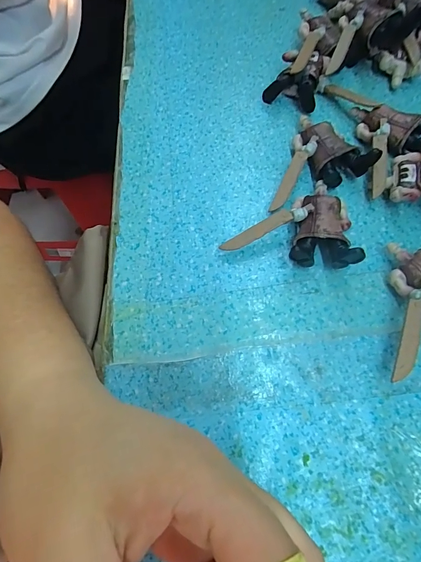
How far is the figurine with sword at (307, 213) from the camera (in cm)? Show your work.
Opposite edges: (219, 248), (363, 249)
Physical size ≈ 8.4 cm
Apparent size = √((363 - 219)² + (249 - 248)²) = 144 px
Focal length ≈ 350 px
Distance from the camera = focal length × physical size / apparent size = 350 × 8.4 / 144 = 20.4 cm
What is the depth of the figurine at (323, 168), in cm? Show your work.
Opposite edges: (305, 115), (272, 212)
Physical size ≈ 6.6 cm
Apparent size = √((305 - 272)² + (212 - 115)²) = 102 px
Distance from the camera = focal length × physical size / apparent size = 350 × 6.6 / 102 = 22.6 cm
